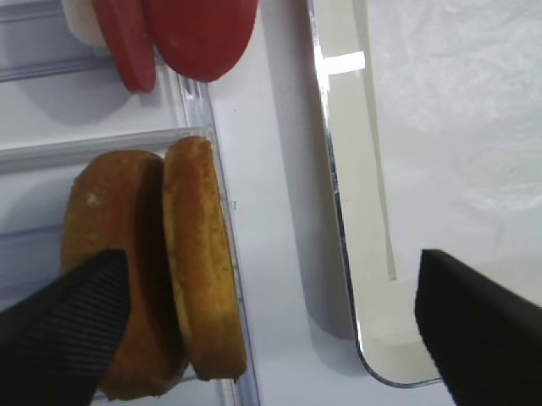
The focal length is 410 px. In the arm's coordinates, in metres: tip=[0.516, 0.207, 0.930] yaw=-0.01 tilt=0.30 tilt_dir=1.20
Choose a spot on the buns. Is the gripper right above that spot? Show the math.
Buns: at (199, 271)
Spot straight below the gripper: (250, 214)
Offset right in the image ≈ -0.022 m
Offset up in the image ≈ 0.003 m
Image right, in the arm's axes = (cos(yaw), sin(yaw)) = (cos(-0.01), sin(-0.01)) = (1.000, -0.010)
Image up, in the arm's axes = (-sin(yaw), cos(yaw)) = (0.010, 1.000)
Move = offset right × image right + offset up × image up = -0.022 × (1.000, -0.010) + 0.003 × (0.010, 1.000) = (-0.022, 0.003) m
Target = tip + move = (0.516, 0.207) + (-0.022, 0.003) = (0.494, 0.210) m
Distance to move = √((-0.022)² + 0.003²) = 0.022 m
Lined up (within 0.02 m)? 0.022 ≥ 0.02, so no
